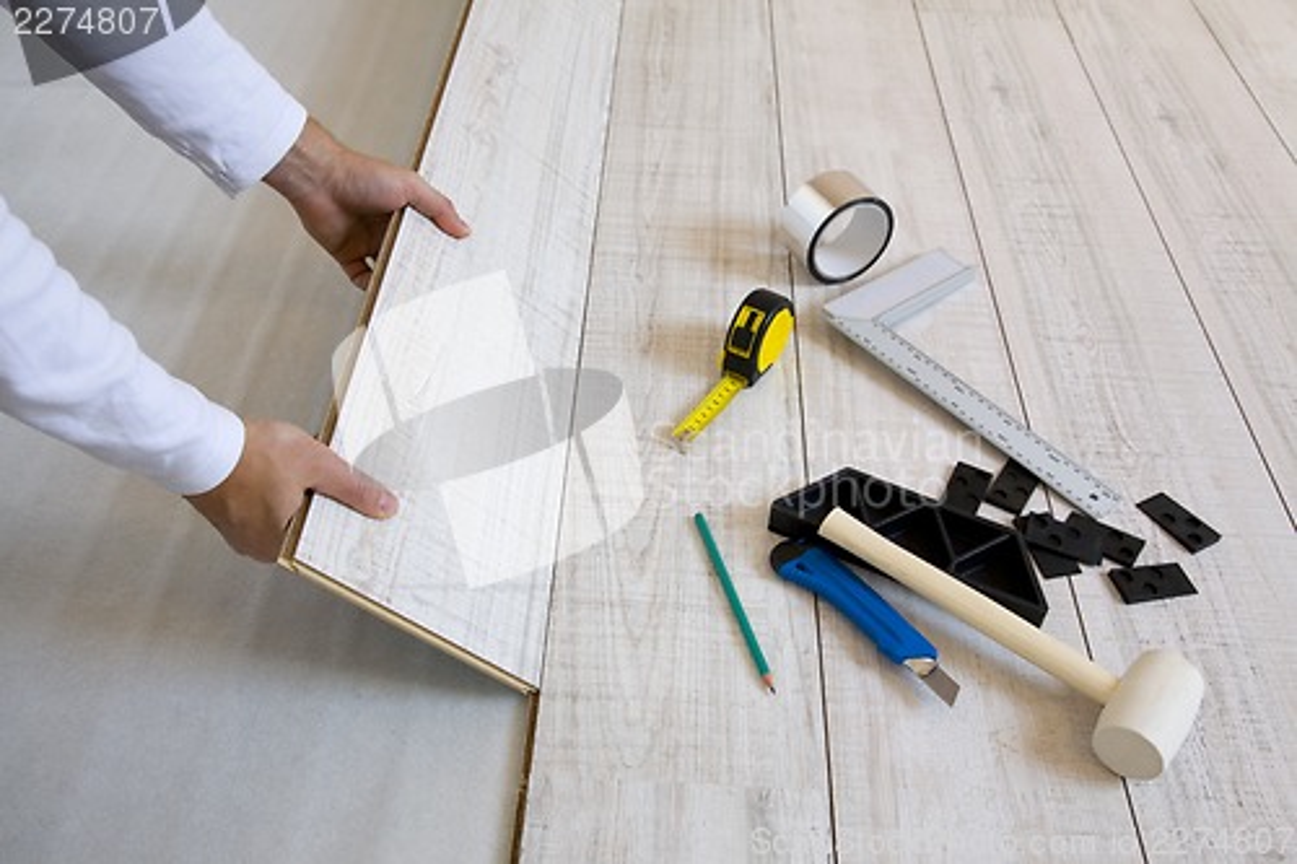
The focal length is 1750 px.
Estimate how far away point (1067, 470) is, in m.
1.470
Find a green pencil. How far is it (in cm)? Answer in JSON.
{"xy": [735, 603], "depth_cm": 137.1}
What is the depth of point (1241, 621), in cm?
138.9
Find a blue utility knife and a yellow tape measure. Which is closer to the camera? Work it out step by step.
Blue utility knife: at (865, 611), depth: about 135.0 cm
Yellow tape measure: at (743, 356), depth: about 149.8 cm
Comparison: 135.0 < 149.8
Closer to the camera: blue utility knife
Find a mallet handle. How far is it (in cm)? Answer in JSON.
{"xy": [971, 605], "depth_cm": 132.5}
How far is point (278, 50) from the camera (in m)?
1.998
